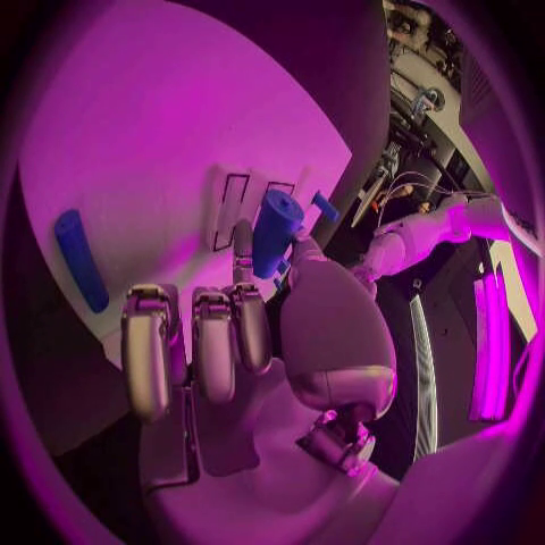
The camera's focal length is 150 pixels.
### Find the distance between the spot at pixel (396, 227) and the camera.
Roughly 33.9 cm.

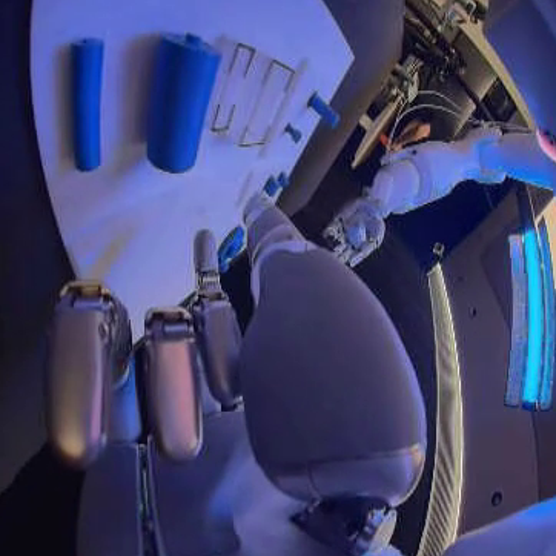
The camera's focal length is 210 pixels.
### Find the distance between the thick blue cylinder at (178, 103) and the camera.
Roughly 8.2 cm.

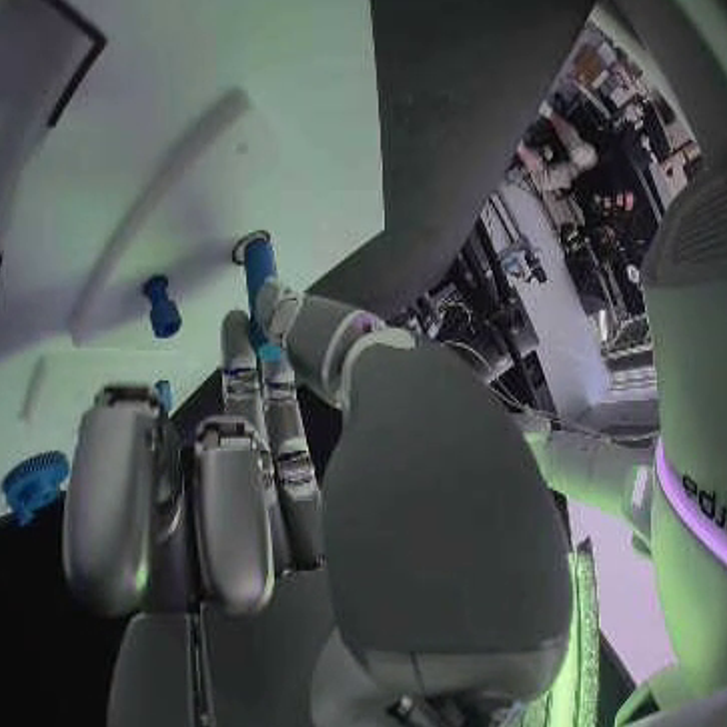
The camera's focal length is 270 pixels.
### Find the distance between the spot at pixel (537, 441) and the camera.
Roughly 45.2 cm.

